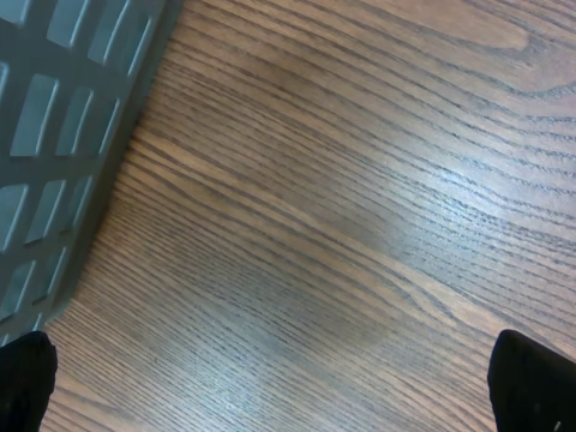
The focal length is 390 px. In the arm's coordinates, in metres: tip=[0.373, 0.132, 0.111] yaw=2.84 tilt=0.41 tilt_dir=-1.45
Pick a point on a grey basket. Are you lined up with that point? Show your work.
Grey basket: pixel (13, 77)
Where the gripper would land: (298, 262)
Gap right in the picture ≈ -0.070 m
Gap up in the picture ≈ 0.070 m
Picture right, in the arm's axes = (cos(yaw), sin(yaw)) = (cos(2.84), sin(2.84)) = (-0.955, 0.297)
Picture up, in the arm's axes = (-sin(yaw), cos(yaw)) = (-0.297, -0.955)
Move = gap right · picture right + gap up · picture up = -0.070 · (-0.955, 0.297) + 0.070 · (-0.297, -0.955) = (0.046, -0.088) m
Target = tip + move = (0.373, 0.132) + (0.046, -0.088) = (0.419, 0.044) m
Distance to move = √(0.046² + (-0.088)²) = 0.099 m
Lined up (within 0.02 m)? 0.099 ≥ 0.02, so no
